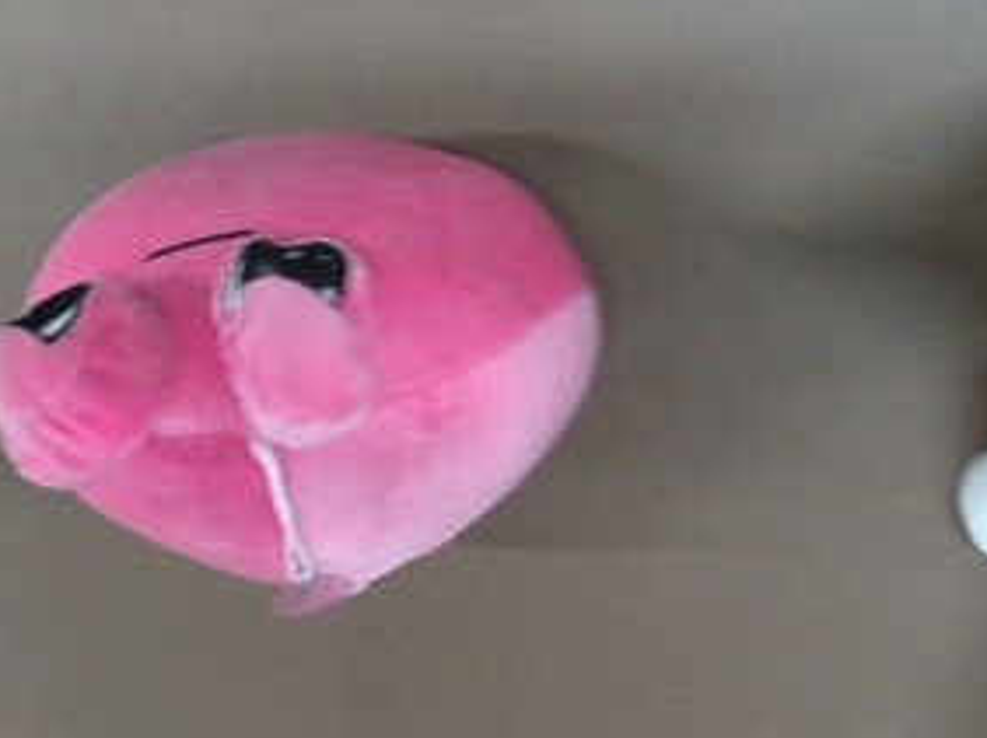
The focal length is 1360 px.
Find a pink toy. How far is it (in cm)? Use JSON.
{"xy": [295, 351], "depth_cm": 31.7}
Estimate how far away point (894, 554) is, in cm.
48.5
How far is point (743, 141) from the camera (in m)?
0.46
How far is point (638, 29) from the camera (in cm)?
45.5
